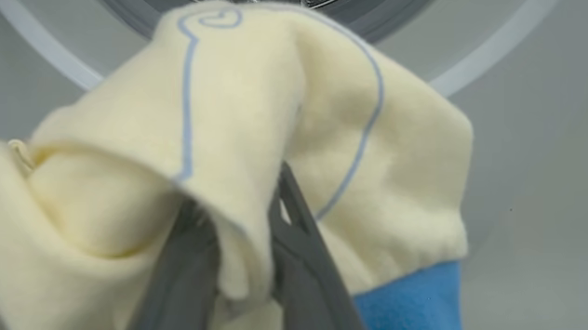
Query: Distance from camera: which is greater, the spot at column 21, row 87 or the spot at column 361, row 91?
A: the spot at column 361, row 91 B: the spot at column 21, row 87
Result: B: the spot at column 21, row 87
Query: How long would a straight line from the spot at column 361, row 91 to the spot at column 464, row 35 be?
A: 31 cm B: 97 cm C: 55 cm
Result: A: 31 cm
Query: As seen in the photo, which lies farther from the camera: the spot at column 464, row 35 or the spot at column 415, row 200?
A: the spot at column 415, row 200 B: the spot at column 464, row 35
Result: B: the spot at column 464, row 35
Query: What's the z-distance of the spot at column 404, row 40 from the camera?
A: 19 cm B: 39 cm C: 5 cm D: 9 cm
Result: B: 39 cm
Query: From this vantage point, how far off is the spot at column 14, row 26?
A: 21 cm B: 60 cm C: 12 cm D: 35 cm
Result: D: 35 cm
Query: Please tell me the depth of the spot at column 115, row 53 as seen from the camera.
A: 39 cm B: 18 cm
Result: A: 39 cm
